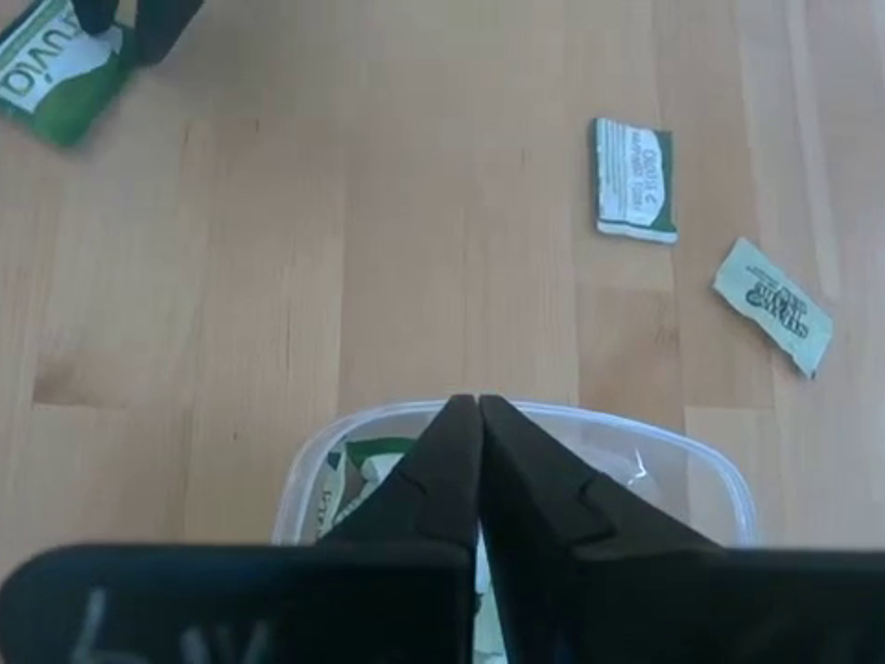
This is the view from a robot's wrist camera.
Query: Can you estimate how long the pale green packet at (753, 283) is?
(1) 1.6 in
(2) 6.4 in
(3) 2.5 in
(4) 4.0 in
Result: 3
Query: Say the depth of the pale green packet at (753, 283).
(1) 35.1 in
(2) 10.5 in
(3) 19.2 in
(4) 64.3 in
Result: 2
